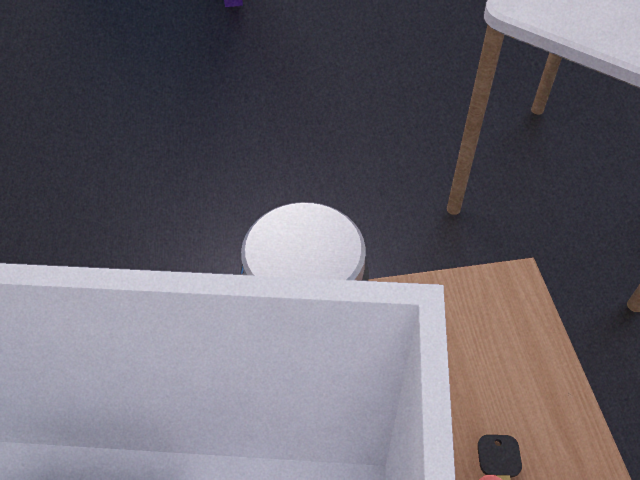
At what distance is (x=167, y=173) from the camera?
1387mm

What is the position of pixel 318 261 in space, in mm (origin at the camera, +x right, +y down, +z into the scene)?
(-1, 10, 285)

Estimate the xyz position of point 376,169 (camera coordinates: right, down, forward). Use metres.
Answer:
(0.122, -0.152, 1.388)

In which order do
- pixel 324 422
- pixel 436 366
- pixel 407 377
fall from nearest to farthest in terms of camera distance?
pixel 436 366 → pixel 407 377 → pixel 324 422

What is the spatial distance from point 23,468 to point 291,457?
0.15 meters

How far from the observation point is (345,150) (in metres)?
1.42

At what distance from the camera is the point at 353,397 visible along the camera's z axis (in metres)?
0.29

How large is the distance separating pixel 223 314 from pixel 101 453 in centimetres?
17.7

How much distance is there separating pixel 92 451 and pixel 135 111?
1.26m

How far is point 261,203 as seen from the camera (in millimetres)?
1332

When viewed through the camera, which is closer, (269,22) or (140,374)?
(140,374)

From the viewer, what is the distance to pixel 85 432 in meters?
0.34

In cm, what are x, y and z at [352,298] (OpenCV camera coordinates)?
(1.1, 2.0, 22.4)

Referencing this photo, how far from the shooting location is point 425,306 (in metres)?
0.22

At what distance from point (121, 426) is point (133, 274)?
0.450ft

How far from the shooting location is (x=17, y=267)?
23.4 centimetres

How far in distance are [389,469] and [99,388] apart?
0.483ft

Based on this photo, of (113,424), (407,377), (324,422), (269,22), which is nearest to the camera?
(407,377)

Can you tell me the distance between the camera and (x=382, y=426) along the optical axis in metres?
0.31

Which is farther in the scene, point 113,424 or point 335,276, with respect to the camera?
point 113,424

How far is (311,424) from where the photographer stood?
0.31 meters

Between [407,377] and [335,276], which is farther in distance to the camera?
[335,276]

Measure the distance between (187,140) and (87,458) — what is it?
115.7 cm
